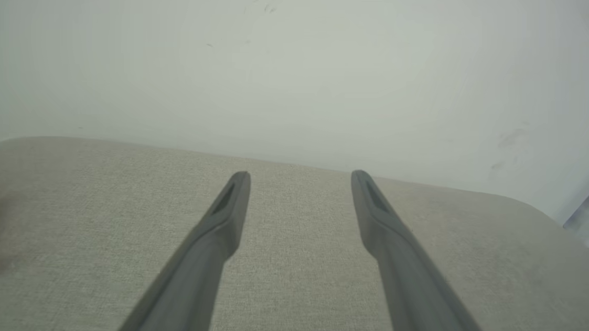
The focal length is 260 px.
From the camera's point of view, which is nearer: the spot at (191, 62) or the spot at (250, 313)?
spot at (250, 313)
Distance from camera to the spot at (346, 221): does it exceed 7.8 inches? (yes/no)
yes
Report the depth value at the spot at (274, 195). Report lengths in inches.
14.8
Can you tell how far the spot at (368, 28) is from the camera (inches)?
20.7
